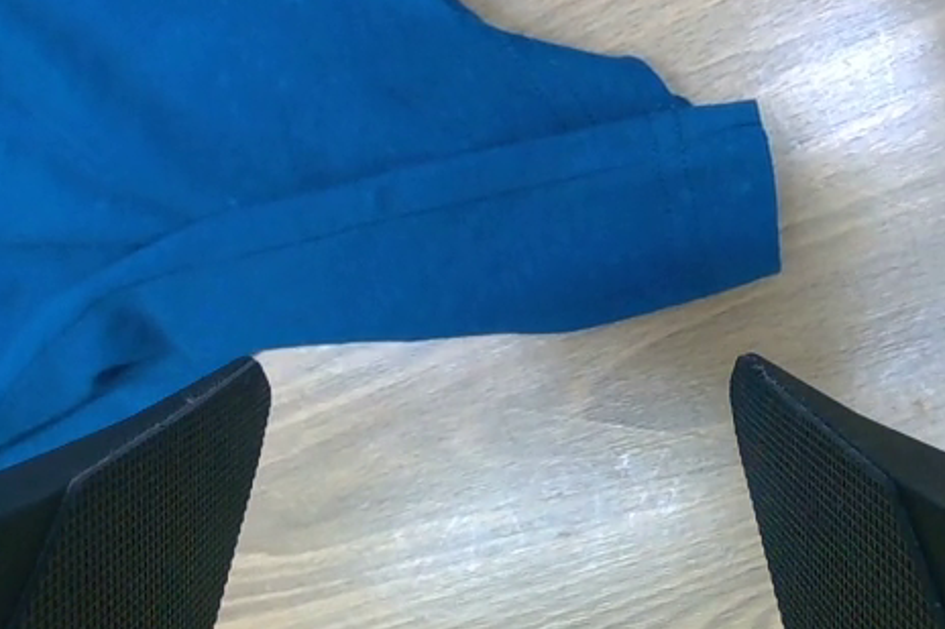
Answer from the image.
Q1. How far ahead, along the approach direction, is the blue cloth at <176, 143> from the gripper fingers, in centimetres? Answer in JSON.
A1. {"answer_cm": 10.4}

